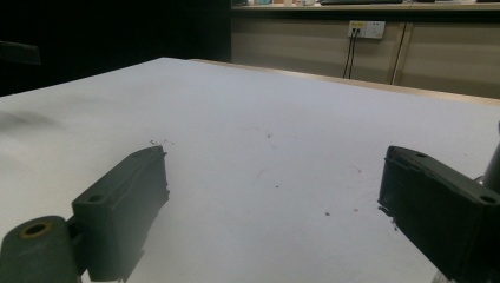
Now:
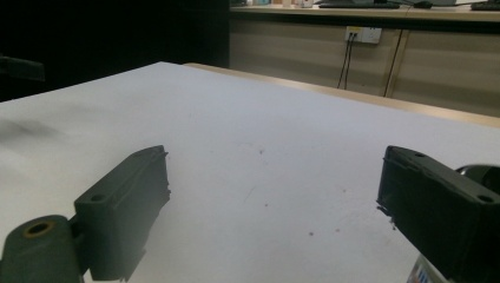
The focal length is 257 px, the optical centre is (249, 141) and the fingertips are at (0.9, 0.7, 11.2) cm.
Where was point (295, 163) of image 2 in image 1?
[305, 146]
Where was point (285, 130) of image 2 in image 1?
[293, 115]
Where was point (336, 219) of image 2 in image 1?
[353, 199]
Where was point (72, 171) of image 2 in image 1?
[72, 159]
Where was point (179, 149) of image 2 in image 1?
[183, 136]
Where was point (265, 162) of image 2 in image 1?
[274, 145]
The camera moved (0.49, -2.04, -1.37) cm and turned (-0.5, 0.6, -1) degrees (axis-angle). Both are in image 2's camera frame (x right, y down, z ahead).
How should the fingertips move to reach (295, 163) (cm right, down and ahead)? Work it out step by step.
Match in image 1: (305, 146)
Lens distortion: small
Without the rotation = (305, 146) rotated by (0.5, -0.6, 1) degrees = (302, 145)
Shift in y = 145 - 163 = -18 px
Pixels from centre = 145 - 141 = 4 px
Depth = (focal length × move down - pixels from centre × move ahead) / shift = (257 × (-2.04) - 4 × (-1.37)) / (-18) = (-524.28 - (-5.48)) / (-18) = -518.8 / (-18) = 28.8 cm
Right of the camera = (x - centre x) × depth / focal length = (295 - 249) × 28.8 / 257 = 5.2 cm
Down from the camera = (y - centre y) × depth / focal length = (163 - 141) × 28.8 / 257 = 2.5 cm
From the fingertips = (right, down, depth) - fingertips = (5.2, 2.5, 28.8) - (0.9, 0.7, 11.2) = (4.3, 1.8, 17.6) cm
Would closing now pinch that exact spot? no
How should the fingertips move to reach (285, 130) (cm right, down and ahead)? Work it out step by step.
Match in image 1: (293, 115)
Lens distortion: small
Without the rotation = (293, 115) rotated by (0.5, -0.6, 1) degrees = (291, 114)
Shift in y = 114 - 130 = -16 px
Pixels from centre = 114 - 141 = -27 px
Depth = (focal length × move down - pixels from centre × move ahead) / shift = (257 × (-2.04) - (-27) × (-1.37)) / (-16) = (-524.28 - 36.99) / (-16) = -561.27 / (-16) = 35.1 cm
Right of the camera = (x - centre x) × depth / focal length = (285 - 249) × 35.1 / 257 = 4.9 cm
Down from the camera = (y - centre y) × depth / focal length = (130 - 141) × 35.1 / 257 = -1.5 cm
From the fingertips = (right, down, depth) - fingertips = (4.9, -1.5, 35.1) - (0.9, 0.7, 11.2) = (4.0, -2.2, 23.9) cm
Would closing now pinch that exact spot? no
